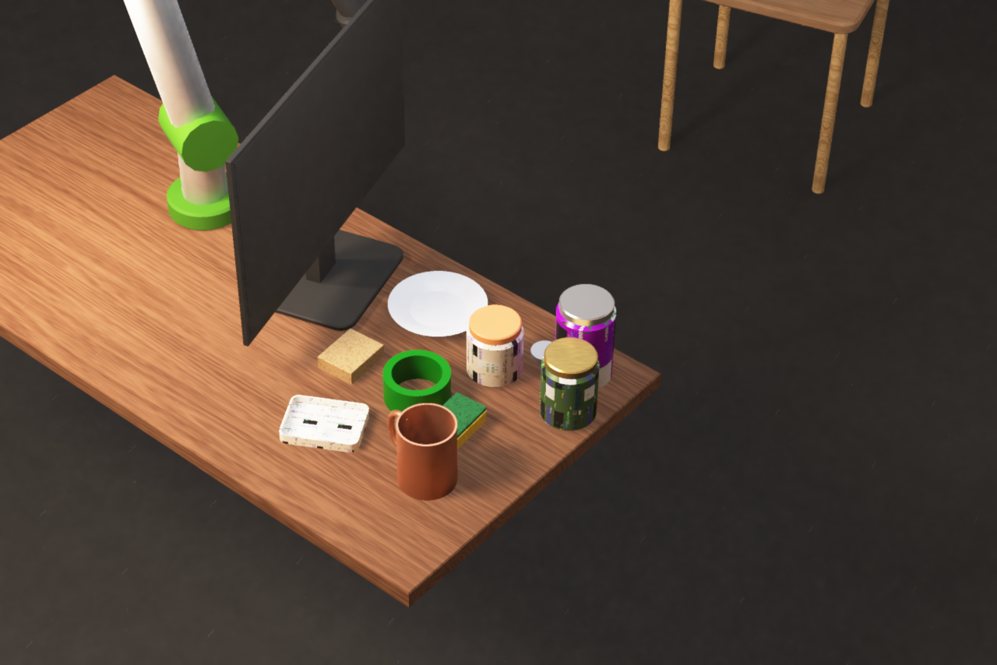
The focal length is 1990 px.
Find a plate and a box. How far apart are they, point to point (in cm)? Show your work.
Plate: at (435, 303), depth ≈ 312.9 cm
Box: at (350, 356), depth ≈ 300.4 cm
Offset in the image plane ≈ 14.9 cm
Depth offset = 312.9 − 300.4 = 12.5 cm
Total distance = √(offset in the image plane² + depth offset²) = √(14.9² + 12.5²) = 19.4 cm
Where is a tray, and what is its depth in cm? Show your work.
Pixel: (324, 423)
Edges: (284, 418), (364, 429)
Size in the image = √((364 − 284)² + (429 − 418)²) = 81 px
Actual size ≈ 12.1 cm
Depth = focal length × actual size / size in the image = 1990 × 12.1 / 81 = 297.3 cm
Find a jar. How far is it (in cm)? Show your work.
Pixel: (569, 384)
Edges: (566, 430), (572, 337)
Size in the image = √((572 − 566)² + (430 − 337)²) = 93 px
Actual size ≈ 13.8 cm
Depth = focal length × actual size / size in the image = 1990 × 13.8 / 93 = 295.3 cm
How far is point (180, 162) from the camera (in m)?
3.22
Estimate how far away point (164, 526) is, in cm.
376.7
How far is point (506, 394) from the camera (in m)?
2.98
